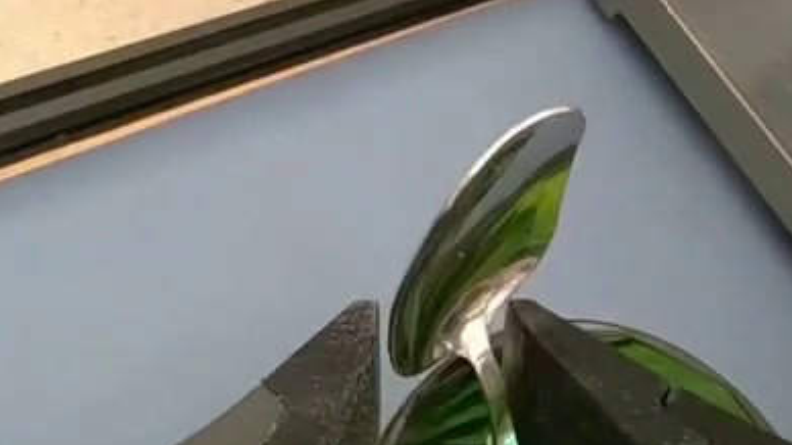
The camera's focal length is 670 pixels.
How far do the arm's fingertips sit from the spoon at 492,239? (Unit: centimetres) Format: JSON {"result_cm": 2.0}
